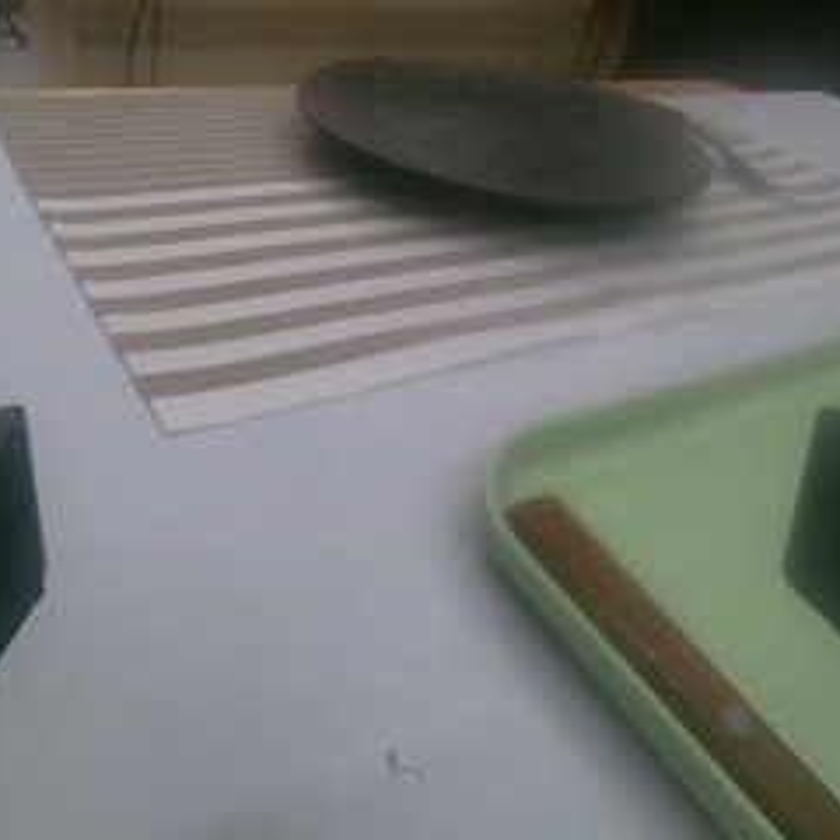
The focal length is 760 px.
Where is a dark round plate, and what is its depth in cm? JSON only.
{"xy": [519, 134], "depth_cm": 41.5}
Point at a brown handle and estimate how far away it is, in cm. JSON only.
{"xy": [736, 736], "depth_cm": 13.5}
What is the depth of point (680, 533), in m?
0.192
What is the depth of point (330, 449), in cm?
20.5
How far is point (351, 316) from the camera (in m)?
0.259
